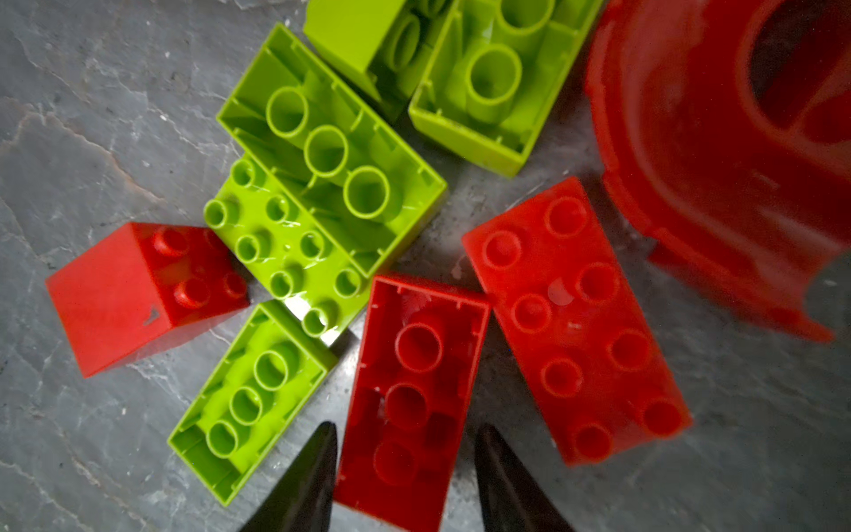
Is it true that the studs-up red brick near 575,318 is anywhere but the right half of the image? no
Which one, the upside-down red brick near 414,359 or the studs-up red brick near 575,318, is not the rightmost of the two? the upside-down red brick
